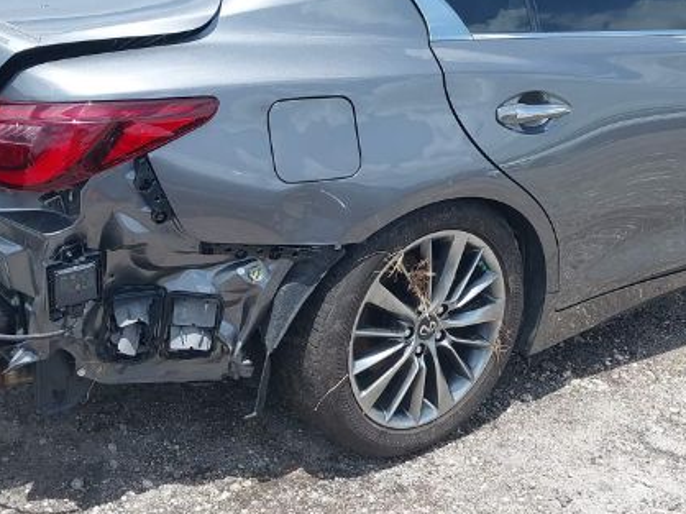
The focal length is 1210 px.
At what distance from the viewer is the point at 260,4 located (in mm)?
3106

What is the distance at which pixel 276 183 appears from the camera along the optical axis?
2.99m

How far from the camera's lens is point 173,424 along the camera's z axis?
373 cm

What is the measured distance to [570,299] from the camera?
150 inches

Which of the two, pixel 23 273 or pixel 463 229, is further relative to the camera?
pixel 463 229

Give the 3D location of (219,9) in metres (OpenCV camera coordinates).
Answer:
(-0.31, -0.63, 3.06)

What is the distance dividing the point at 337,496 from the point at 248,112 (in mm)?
1154

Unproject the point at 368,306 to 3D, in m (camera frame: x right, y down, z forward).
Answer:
(0.07, 0.14, 3.37)

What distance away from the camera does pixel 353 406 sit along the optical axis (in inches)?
135

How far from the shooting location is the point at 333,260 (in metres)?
3.19

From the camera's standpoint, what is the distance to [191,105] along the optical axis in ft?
9.47

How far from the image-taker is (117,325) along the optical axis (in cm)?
299

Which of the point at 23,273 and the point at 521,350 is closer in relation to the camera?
the point at 23,273

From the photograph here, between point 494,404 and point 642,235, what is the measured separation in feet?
2.41

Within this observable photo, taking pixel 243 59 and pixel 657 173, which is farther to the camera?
pixel 657 173

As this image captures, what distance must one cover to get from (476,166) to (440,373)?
66 cm

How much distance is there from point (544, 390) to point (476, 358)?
1.78ft

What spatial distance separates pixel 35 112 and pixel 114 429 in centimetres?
122

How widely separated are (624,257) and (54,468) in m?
1.86

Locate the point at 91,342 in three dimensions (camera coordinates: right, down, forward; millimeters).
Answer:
(-608, 204, 2992)

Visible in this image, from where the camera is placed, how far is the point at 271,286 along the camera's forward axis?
313 centimetres
